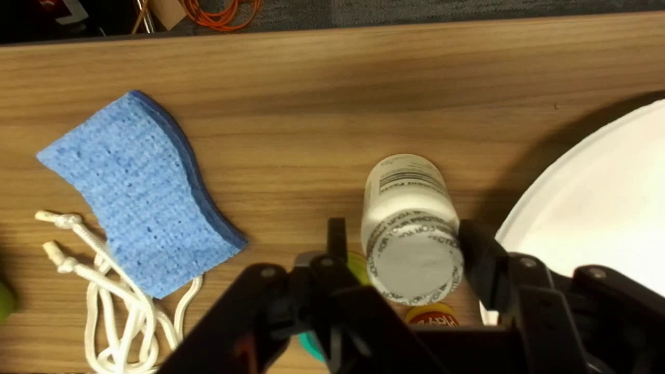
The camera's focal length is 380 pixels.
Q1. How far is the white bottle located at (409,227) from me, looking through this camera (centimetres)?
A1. approximately 15.0 cm

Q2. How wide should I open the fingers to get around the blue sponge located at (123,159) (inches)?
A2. approximately 2.6 in

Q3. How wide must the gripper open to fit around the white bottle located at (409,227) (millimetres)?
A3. approximately 42 mm

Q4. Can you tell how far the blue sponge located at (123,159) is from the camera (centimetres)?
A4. approximately 21.2 cm

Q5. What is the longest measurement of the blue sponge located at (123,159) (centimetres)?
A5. approximately 10.7 cm

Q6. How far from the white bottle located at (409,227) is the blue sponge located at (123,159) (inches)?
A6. approximately 6.4 in

